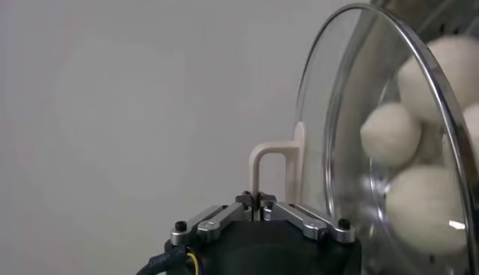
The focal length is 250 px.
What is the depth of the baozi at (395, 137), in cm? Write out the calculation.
Real size ≈ 6.1 cm
Endpoints: (368, 118), (415, 151)
Size in pixels = sqrt((415 - 368)^2 + (151 - 118)^2) = 57 px
Depth = focal length * real size / size in pixels = 250 * 6.1 / 57 = 26.8 cm
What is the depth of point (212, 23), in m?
0.519
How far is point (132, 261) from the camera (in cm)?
55.4
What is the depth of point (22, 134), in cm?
51.4
